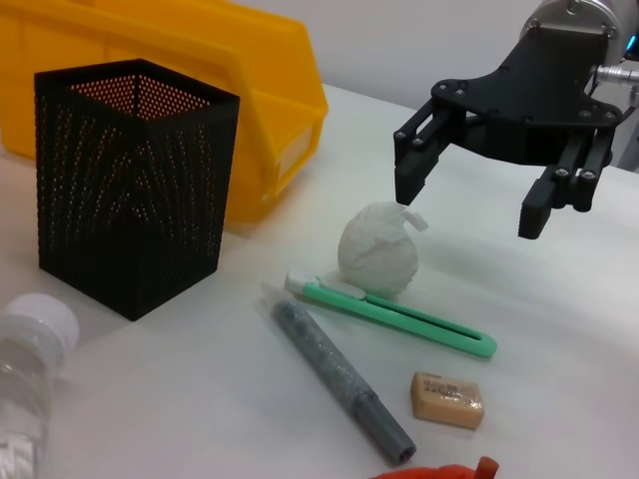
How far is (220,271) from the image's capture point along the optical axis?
37.4 cm

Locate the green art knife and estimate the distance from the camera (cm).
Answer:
[394, 310], 36.3 cm

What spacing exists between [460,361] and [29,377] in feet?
0.735

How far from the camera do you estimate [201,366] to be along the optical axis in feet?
0.979

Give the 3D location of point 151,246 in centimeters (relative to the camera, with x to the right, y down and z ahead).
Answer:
(-8.0, 0.2, 30.3)

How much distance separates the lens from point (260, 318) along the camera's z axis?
341mm

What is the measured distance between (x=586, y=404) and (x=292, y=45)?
1.067 ft

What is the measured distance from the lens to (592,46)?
1.024 feet

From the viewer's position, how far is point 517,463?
28.8 centimetres

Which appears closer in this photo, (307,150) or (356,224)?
(356,224)

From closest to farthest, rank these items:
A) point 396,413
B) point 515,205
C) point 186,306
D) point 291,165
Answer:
point 396,413, point 186,306, point 291,165, point 515,205

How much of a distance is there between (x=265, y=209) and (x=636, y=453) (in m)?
0.281

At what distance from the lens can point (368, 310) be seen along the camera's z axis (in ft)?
1.164

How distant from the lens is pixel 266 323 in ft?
1.108

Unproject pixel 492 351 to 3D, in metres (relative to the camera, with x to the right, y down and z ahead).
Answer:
(0.103, 0.063, 0.349)

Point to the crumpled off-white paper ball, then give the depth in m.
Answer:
(377, 250), 0.354 m

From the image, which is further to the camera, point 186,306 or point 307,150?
point 307,150

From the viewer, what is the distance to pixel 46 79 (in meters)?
0.287

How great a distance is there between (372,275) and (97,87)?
185 mm
